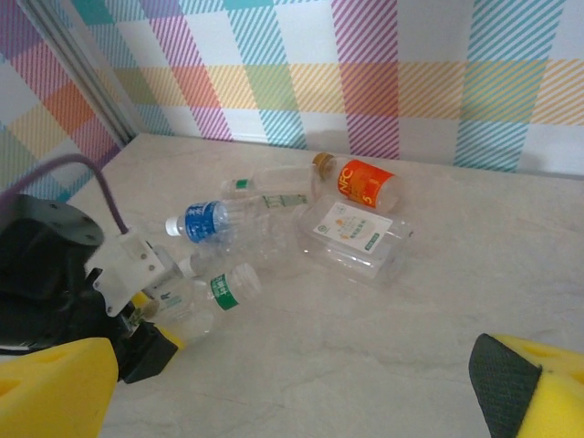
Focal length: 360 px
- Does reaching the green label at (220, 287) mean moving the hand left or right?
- Left.
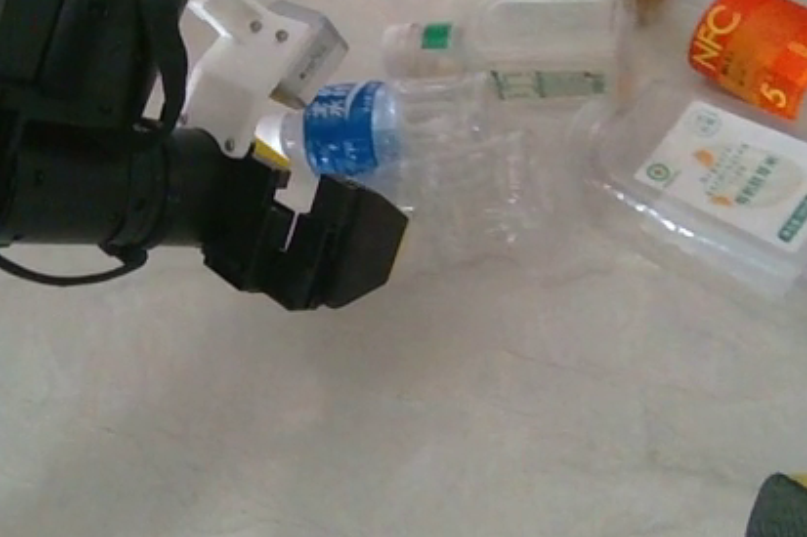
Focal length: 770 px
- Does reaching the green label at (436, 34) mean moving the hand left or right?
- Right.
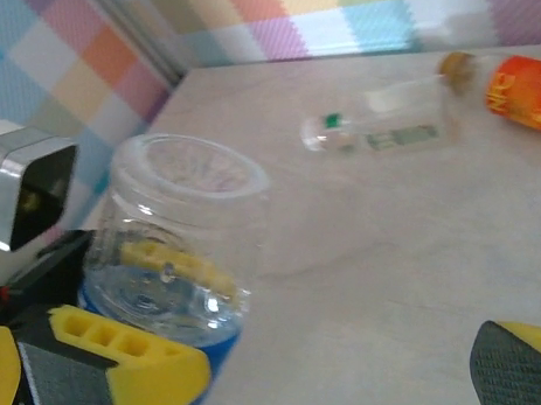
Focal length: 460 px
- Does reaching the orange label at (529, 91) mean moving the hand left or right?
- Right.
